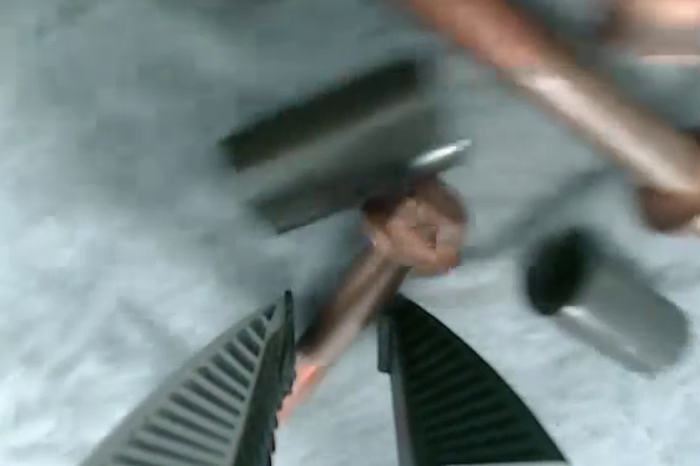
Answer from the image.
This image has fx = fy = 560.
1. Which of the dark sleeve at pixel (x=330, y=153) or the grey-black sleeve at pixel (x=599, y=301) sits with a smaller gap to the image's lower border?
the grey-black sleeve
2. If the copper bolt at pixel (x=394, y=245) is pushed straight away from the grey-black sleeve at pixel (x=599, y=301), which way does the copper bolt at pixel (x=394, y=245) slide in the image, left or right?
left
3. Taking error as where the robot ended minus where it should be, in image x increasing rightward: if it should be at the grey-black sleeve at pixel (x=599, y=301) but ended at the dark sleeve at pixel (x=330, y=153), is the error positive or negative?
negative
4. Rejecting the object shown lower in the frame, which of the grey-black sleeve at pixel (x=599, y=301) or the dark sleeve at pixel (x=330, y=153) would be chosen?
the dark sleeve
